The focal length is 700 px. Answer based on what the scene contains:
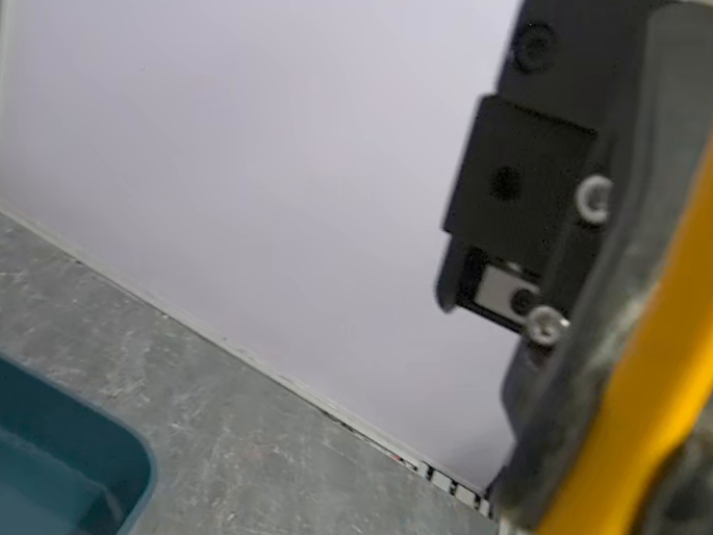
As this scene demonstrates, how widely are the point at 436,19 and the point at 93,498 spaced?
478 mm

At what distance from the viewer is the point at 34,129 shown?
0.818 metres

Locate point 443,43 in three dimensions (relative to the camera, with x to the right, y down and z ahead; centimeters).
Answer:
(7.1, -17.6, 66.5)

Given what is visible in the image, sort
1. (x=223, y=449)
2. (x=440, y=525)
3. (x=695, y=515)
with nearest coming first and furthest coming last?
(x=695, y=515) < (x=223, y=449) < (x=440, y=525)

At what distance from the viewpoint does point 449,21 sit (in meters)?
0.658

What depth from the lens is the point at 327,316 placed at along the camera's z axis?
2.524 feet

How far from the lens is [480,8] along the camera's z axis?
0.649 meters

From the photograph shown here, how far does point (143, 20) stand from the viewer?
2.433ft

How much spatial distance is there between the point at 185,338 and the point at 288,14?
1.038ft

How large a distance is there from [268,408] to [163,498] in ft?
0.561

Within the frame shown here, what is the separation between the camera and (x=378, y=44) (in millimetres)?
682

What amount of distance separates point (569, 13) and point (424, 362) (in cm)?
63.9

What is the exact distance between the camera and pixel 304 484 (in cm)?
64.8

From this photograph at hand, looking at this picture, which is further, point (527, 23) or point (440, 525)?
point (440, 525)

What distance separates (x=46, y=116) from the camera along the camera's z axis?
0.810 metres

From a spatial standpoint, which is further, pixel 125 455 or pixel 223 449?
pixel 223 449

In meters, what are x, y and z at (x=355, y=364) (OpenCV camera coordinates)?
(-0.004, 0.104, 0.773)
